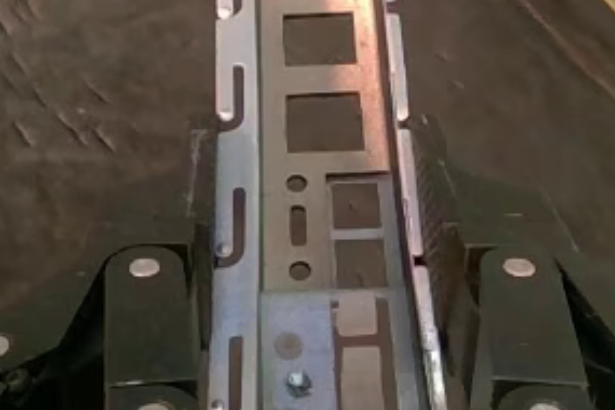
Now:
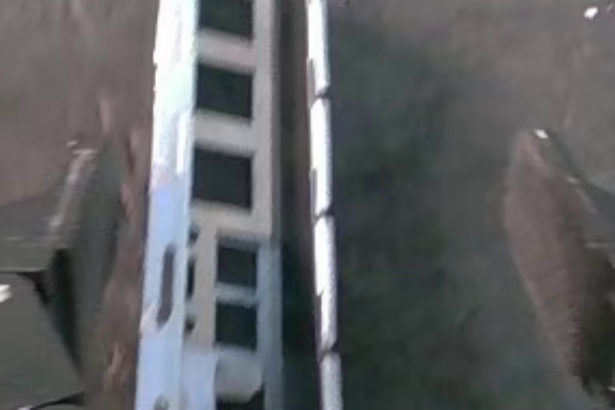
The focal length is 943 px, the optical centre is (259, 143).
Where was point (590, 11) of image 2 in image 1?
out of view
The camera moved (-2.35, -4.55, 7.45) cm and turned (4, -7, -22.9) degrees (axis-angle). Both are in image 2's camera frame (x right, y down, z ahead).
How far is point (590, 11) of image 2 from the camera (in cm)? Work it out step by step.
In image 1: out of view, so can't triangulate
Depth ≈ 26.1 cm
